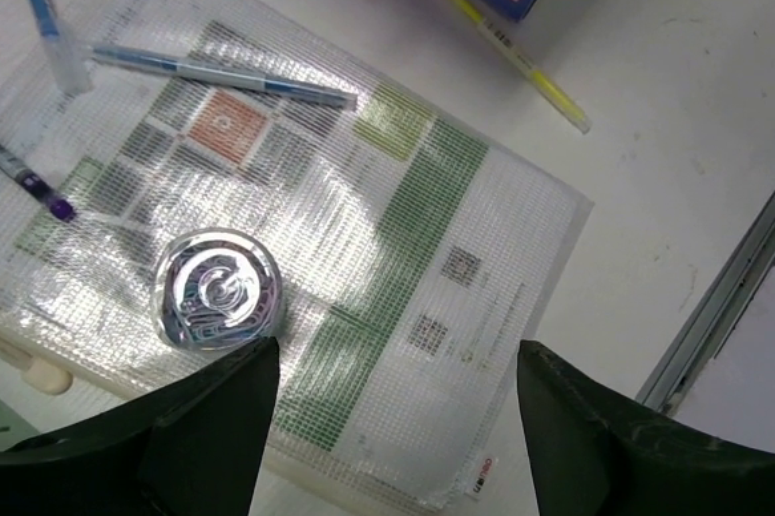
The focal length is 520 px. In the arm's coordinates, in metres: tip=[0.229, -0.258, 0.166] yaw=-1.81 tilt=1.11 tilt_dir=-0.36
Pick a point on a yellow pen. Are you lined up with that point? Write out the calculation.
Yellow pen: at (491, 32)
Going straight down, the gripper lands at: (344, 378)
Error right in the image ~ 0.089 m
Error up in the image ~ 0.227 m
Image right, in the arm's axes = (cos(yaw), sin(yaw)) = (cos(-1.81), sin(-1.81)) = (-0.237, -0.972)
Image up, in the arm's axes = (-sin(yaw), cos(yaw)) = (0.972, -0.237)
Move = error right * image right + error up * image up = 0.089 * (-0.237, -0.972) + 0.227 * (0.972, -0.237) = (0.200, -0.140) m
Goal = tip + move = (0.229, -0.258) + (0.200, -0.140) = (0.429, -0.398) m
Length of the move = sqrt(0.200**2 + (-0.140)**2) = 0.244 m
Lined up (within 0.02 m)? 0.244 >= 0.02, so no
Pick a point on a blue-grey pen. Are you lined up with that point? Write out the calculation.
Blue-grey pen: at (59, 202)
Going straight down, the gripper lands at: (344, 378)
Error right in the image ~ -0.151 m
Error up in the image ~ 0.086 m
Image right, in the arm's axes = (cos(yaw), sin(yaw)) = (cos(-1.81), sin(-1.81)) = (-0.237, -0.972)
Image up, in the arm's axes = (-sin(yaw), cos(yaw)) = (0.972, -0.237)
Move = error right * image right + error up * image up = -0.151 * (-0.237, -0.972) + 0.086 * (0.972, -0.237) = (0.119, 0.126) m
Goal = tip + move = (0.229, -0.258) + (0.119, 0.126) = (0.348, -0.132) m
Length of the move = sqrt(0.119**2 + 0.126**2) = 0.173 m
Lined up (within 0.02 m)? 0.173 >= 0.02, so no
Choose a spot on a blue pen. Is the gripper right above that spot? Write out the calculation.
Blue pen: at (112, 55)
Going straight down, the gripper lands at: (344, 378)
Error right in the image ~ -0.137 m
Error up in the image ~ 0.178 m
Image right, in the arm's axes = (cos(yaw), sin(yaw)) = (cos(-1.81), sin(-1.81)) = (-0.237, -0.972)
Image up, in the arm's axes = (-sin(yaw), cos(yaw)) = (0.972, -0.237)
Move = error right * image right + error up * image up = -0.137 * (-0.237, -0.972) + 0.178 * (0.972, -0.237) = (0.205, 0.091) m
Goal = tip + move = (0.229, -0.258) + (0.205, 0.091) = (0.434, -0.167) m
Length of the move = sqrt(0.205**2 + 0.091**2) = 0.224 m
Lined up (within 0.02 m)? 0.224 >= 0.02, so no
